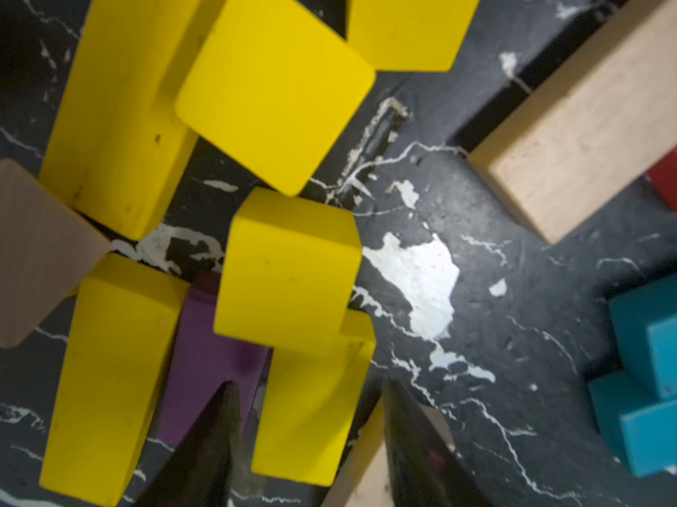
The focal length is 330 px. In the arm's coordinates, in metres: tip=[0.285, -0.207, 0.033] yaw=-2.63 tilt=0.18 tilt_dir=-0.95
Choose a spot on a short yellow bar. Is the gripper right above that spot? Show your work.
Short yellow bar: pixel (313, 414)
Spot straight below the gripper: (315, 381)
Gap right in the picture: about -0.001 m
Gap up in the picture: about -0.013 m
Picture right, in the arm's axes = (cos(yaw), sin(yaw)) = (cos(-2.63), sin(-2.63)) = (-0.872, -0.490)
Picture up, in the arm's axes = (-sin(yaw), cos(yaw)) = (0.490, -0.872)
Move = gap right * picture right + gap up * picture up = -0.001 * (-0.872, -0.490) + (-0.013) * (0.490, -0.872) = (-0.005, 0.012) m
New position = tip + move = (0.285, -0.207) + (-0.005, 0.012) = (0.280, -0.195) m
Distance to move = sqrt((-0.005)^2 + 0.012^2) = 0.013 m
Lined up (within 0.02 m)? 0.013 < 0.02, so yes
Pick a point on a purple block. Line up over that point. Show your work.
Purple block: pixel (206, 358)
Spot straight below the gripper: (315, 381)
Gap right in the picture: about -0.034 m
Gap up in the picture: about 0.007 m
Picture right, in the arm's axes = (cos(yaw), sin(yaw)) = (cos(-2.63), sin(-2.63)) = (-0.872, -0.490)
Picture up, in the arm's axes = (-sin(yaw), cos(yaw)) = (0.490, -0.872)
Move = gap right * picture right + gap up * picture up = -0.034 * (-0.872, -0.490) + 0.007 * (0.490, -0.872) = (0.033, 0.011) m
New position = tip + move = (0.285, -0.207) + (0.033, 0.011) = (0.318, -0.196) m
Distance to move = sqrt(0.033^2 + 0.011^2) = 0.035 m
Lined up to begin with (within 0.02 m)? 0.035 >= 0.02, so no
